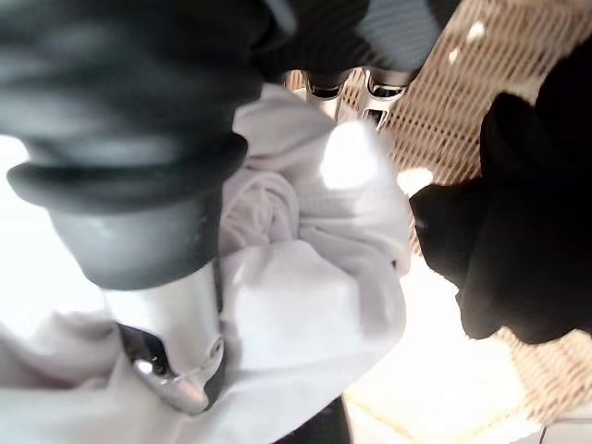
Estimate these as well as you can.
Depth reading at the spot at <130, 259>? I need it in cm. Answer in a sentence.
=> Measured from the camera, the spot at <130, 259> is 6.6 centimeters away.
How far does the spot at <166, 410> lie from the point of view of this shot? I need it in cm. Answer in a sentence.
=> From the viewpoint of this photo, the spot at <166, 410> is 7.8 centimeters away.
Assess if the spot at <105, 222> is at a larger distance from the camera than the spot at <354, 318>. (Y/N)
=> N
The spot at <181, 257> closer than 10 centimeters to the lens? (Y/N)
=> Y
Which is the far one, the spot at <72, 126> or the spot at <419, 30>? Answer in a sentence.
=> Of the spot at <72, 126> and the spot at <419, 30>, the more distant from the viewpoint is the spot at <419, 30>.
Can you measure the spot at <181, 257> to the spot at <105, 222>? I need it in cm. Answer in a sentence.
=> In the real scene, the spot at <181, 257> and the spot at <105, 222> are separated by 1.8 centimeters, point to point.
